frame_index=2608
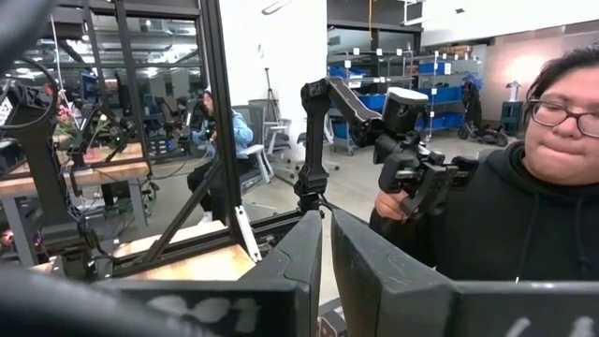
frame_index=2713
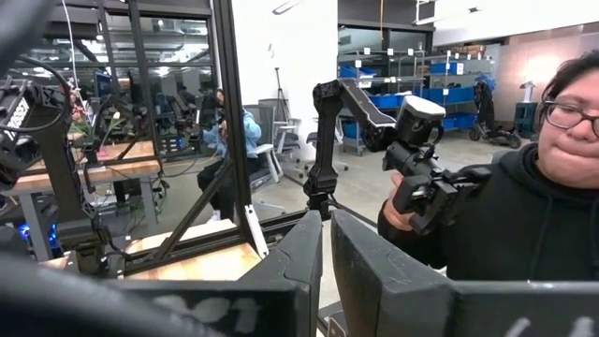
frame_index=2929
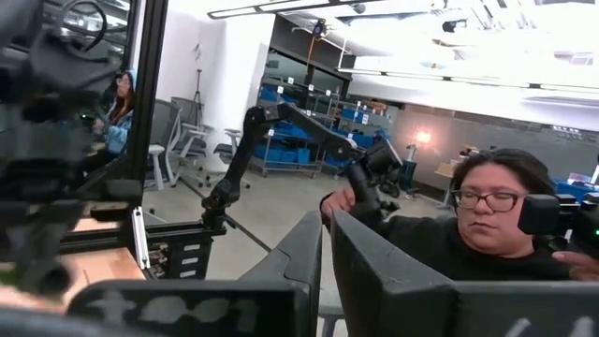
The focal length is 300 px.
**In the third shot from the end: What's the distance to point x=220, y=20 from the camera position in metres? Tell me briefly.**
0.70m, roughly.

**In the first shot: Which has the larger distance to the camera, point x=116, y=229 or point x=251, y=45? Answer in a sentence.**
Point x=251, y=45 is the more distant one.

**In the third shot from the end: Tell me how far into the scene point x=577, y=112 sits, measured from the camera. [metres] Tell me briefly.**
0.44m or so.

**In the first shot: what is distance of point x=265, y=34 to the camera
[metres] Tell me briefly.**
Looks like 4.44m.

